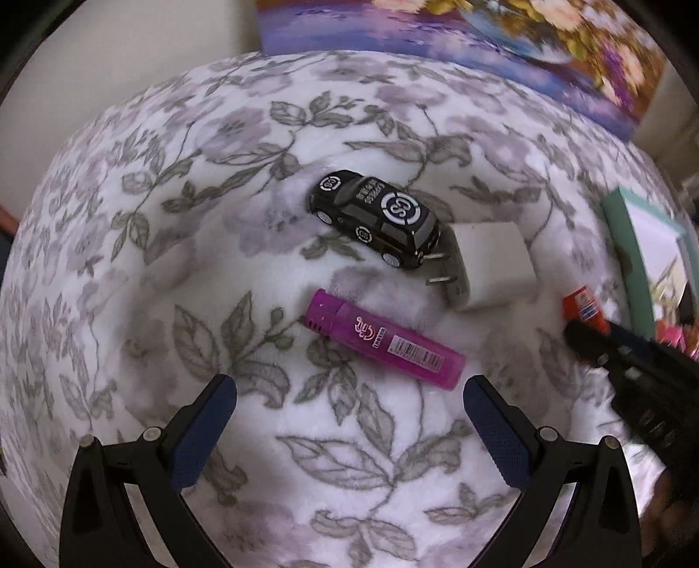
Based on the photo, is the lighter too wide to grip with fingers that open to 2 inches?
no
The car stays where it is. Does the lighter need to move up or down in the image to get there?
up
